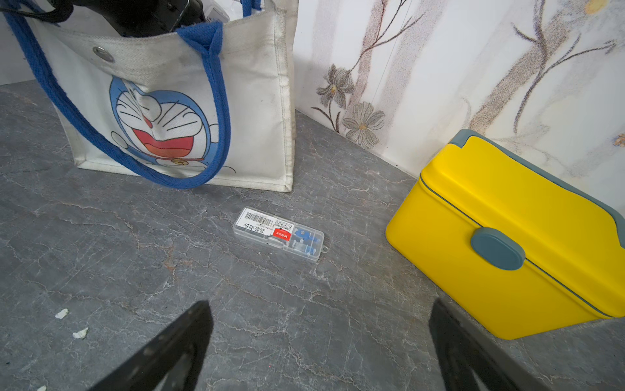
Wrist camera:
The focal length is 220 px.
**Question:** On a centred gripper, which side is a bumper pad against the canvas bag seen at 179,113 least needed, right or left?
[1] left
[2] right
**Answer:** [2] right

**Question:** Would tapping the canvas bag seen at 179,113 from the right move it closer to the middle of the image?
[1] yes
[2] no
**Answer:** [2] no

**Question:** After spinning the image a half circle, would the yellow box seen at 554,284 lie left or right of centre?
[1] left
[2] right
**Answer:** [1] left

